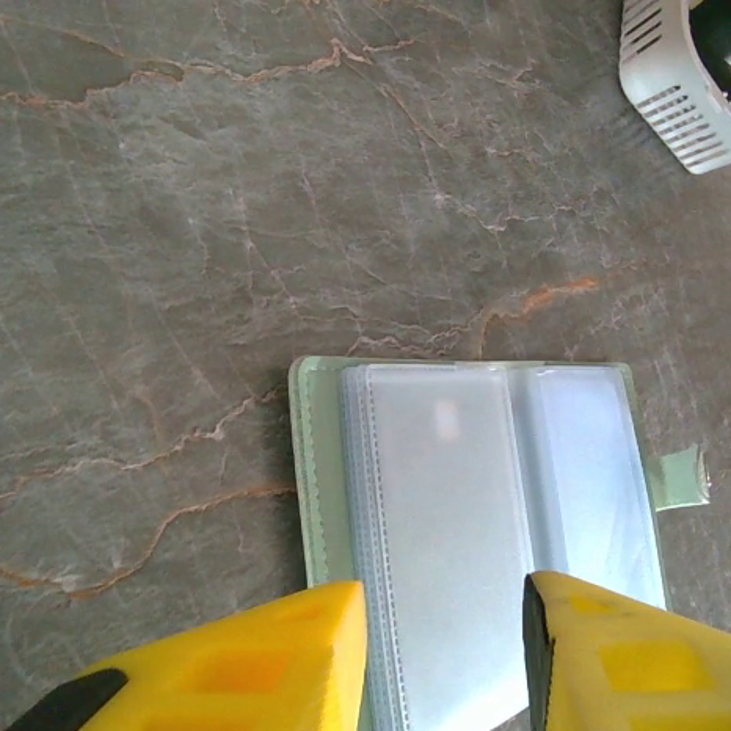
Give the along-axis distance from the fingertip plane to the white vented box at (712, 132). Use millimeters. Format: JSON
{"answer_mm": 270}
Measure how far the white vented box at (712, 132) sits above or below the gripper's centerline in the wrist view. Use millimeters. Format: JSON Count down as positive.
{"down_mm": -49}
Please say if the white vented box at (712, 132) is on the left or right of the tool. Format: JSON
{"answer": "right"}
